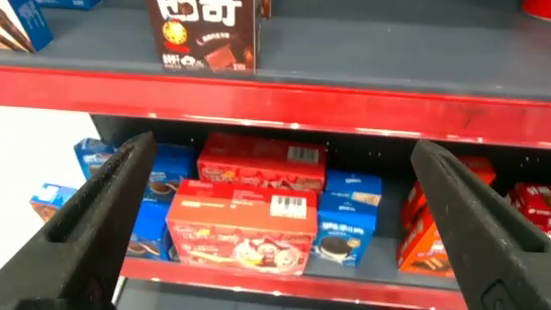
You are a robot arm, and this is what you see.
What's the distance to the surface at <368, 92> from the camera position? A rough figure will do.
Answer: 29 cm
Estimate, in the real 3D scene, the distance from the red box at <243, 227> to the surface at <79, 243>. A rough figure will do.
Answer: 43 cm
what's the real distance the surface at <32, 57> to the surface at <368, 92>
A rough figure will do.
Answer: 32 cm
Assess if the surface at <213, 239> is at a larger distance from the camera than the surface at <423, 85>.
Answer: yes
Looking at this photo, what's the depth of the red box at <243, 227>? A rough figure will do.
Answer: 50 cm
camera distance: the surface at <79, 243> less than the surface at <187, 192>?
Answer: yes
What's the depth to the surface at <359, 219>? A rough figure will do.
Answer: 54 cm
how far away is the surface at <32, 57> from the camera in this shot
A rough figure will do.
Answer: 31 cm
